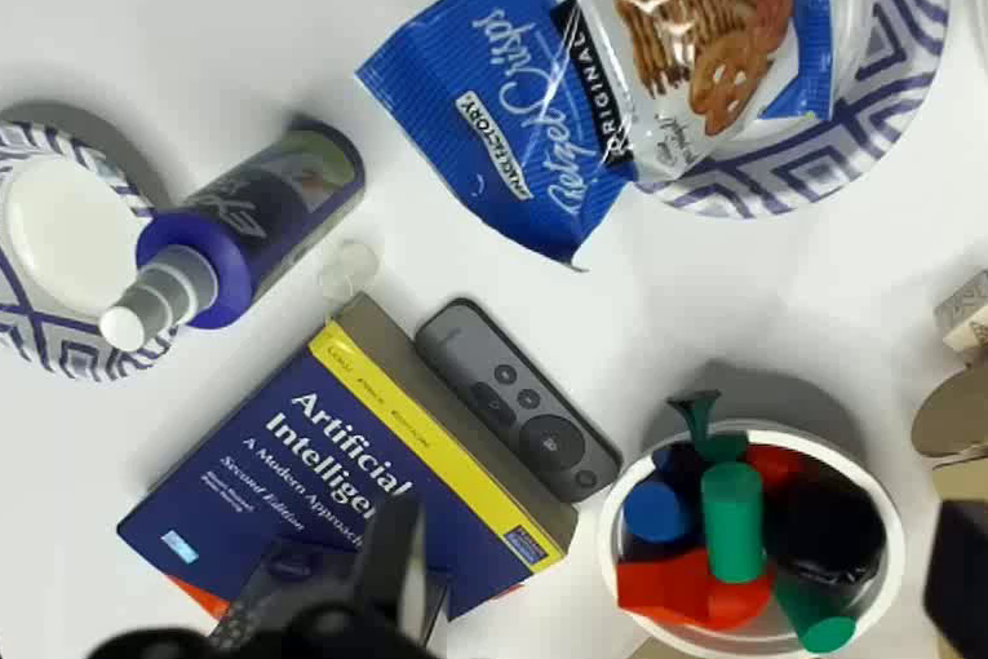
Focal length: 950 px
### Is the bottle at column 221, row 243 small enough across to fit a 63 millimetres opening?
Yes

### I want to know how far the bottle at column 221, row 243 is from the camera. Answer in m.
About 0.369 metres

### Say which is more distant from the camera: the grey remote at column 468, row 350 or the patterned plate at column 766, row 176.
The grey remote

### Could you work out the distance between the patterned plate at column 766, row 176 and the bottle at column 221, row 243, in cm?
About 23.3 centimetres

